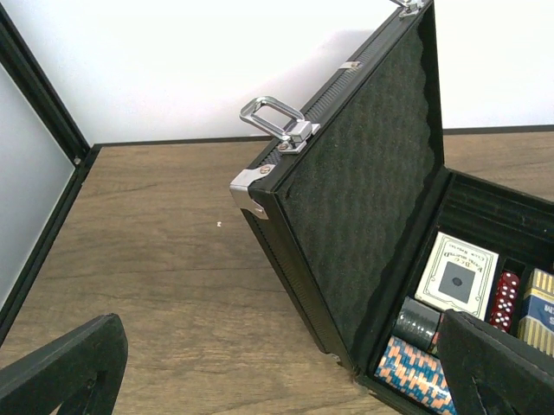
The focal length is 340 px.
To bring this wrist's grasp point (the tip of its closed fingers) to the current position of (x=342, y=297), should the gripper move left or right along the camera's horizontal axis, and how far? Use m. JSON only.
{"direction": "right", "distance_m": 0.048}

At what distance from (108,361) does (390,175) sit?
0.283 metres

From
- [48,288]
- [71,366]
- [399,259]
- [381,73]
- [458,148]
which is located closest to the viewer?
[71,366]

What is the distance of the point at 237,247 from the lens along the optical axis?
0.416 m

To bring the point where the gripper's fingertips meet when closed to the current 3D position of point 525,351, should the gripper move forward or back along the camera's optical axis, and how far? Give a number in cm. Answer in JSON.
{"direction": "back", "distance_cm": 2.8}

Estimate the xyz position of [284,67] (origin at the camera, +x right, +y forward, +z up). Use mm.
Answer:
(5, 469, 199)

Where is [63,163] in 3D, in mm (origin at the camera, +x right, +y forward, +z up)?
(-358, 555, 77)

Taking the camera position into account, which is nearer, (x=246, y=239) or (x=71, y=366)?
(x=71, y=366)

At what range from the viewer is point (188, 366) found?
13.09 inches

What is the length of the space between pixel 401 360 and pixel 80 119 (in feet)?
1.850

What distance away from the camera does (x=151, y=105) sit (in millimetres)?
518

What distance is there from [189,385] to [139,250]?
6.98 inches

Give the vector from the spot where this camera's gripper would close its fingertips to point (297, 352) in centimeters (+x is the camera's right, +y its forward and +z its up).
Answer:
(1.6, 24.0, -10.6)

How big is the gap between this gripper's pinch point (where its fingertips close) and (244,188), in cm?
9.7

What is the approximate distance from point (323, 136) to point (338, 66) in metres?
0.310

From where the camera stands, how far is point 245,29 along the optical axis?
16.89 inches

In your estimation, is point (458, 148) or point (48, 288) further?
point (458, 148)

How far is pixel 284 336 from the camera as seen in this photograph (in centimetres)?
34.5

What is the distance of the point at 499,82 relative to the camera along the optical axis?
0.486m

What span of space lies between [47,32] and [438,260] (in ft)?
1.814

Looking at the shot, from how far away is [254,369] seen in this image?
32.7 centimetres

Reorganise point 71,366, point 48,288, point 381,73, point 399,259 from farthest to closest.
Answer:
point 48,288
point 399,259
point 381,73
point 71,366

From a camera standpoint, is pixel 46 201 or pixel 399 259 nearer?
pixel 399 259

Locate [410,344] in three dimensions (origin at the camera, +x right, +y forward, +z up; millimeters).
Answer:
(118, 307, -122)

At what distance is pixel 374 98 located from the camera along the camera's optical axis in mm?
261

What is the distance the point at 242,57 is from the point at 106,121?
0.252 meters

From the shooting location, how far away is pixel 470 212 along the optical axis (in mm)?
410
